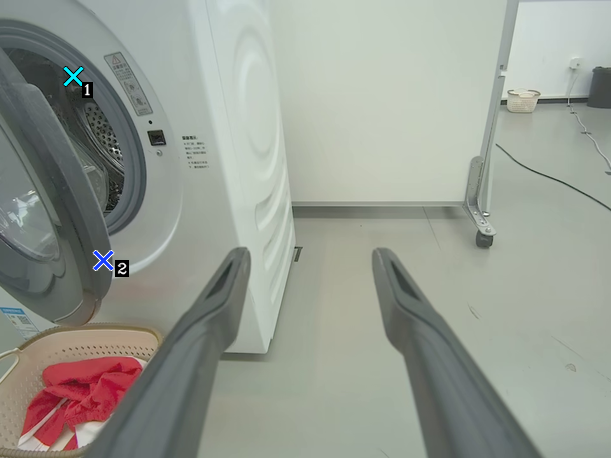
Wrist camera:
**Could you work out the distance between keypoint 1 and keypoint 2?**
Roughly 9.9 inches

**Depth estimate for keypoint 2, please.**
Roughly 12.6 inches

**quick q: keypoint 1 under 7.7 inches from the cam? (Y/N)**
N

